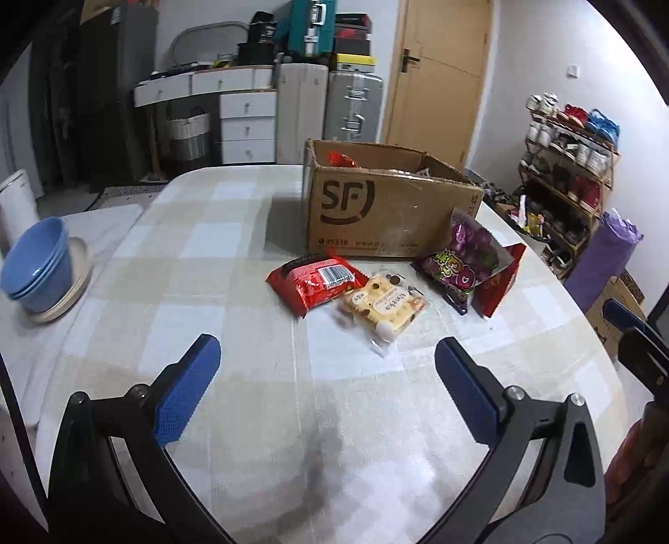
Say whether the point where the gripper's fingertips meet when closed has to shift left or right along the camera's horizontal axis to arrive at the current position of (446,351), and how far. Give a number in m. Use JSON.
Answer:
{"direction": "right", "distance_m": 0.051}

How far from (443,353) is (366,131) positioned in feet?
6.671

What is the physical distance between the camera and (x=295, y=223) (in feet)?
1.392

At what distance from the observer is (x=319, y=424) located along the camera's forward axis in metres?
0.184

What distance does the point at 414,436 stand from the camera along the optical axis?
17.7cm

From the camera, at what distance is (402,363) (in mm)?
238

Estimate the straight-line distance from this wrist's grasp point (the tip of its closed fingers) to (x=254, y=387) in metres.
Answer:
0.127

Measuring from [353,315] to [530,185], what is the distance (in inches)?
90.21

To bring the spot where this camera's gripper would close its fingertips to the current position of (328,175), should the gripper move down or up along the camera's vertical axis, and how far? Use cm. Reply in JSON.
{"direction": "up", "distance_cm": 13.3}

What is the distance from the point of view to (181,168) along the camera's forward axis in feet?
5.935

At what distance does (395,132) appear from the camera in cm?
237.2

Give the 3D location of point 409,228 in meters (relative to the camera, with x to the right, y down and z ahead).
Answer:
(0.112, -0.044, 0.332)

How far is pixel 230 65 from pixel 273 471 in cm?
226.8

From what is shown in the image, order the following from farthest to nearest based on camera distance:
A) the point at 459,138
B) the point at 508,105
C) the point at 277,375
the point at 459,138
the point at 508,105
the point at 277,375

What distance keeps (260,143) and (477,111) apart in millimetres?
2408

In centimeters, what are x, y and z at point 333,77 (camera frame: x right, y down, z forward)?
(4.8, -134.3, 153.2)

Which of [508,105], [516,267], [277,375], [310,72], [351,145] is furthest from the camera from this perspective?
[508,105]

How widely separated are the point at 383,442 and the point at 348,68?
2.150 m

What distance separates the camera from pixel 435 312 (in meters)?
0.295

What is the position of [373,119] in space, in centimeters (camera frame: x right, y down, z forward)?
(36.0, -109.9, 175.6)

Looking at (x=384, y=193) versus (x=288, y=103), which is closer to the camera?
(x=384, y=193)

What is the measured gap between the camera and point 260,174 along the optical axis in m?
0.584

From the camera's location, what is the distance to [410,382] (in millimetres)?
221

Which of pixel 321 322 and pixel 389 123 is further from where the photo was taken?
pixel 389 123

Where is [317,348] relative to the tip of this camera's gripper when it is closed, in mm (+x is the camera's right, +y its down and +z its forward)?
(-9, 53, 115)

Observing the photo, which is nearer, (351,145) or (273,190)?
(351,145)

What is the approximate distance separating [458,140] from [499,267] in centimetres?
288.8
